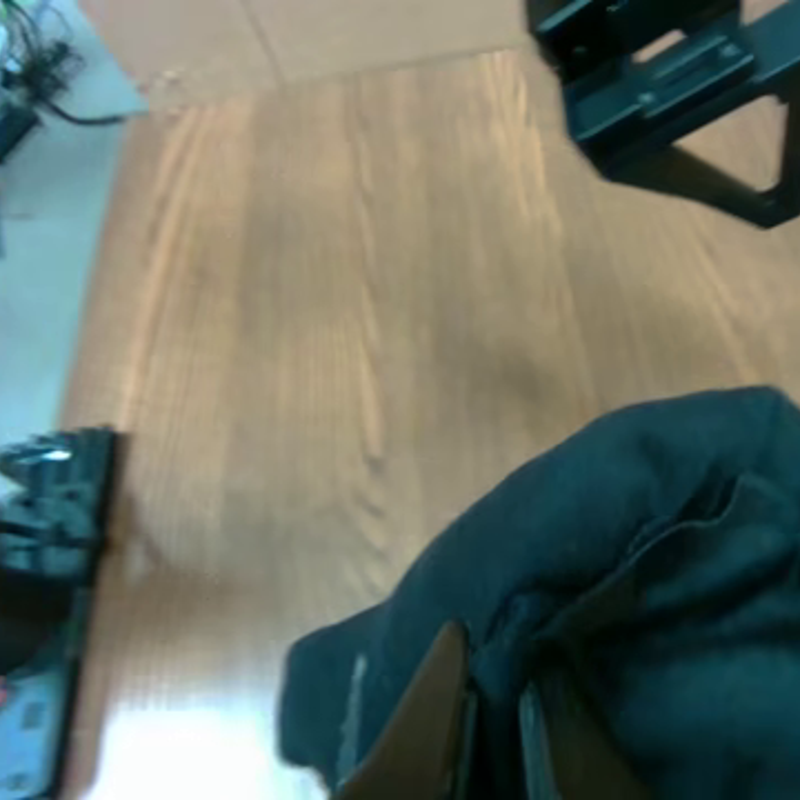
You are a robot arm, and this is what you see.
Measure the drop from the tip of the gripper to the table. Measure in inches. 14.7 inches
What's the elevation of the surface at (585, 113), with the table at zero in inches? 13.7 inches
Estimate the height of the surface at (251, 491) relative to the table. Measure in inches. 0.0 inches
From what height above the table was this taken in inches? 18.6 inches
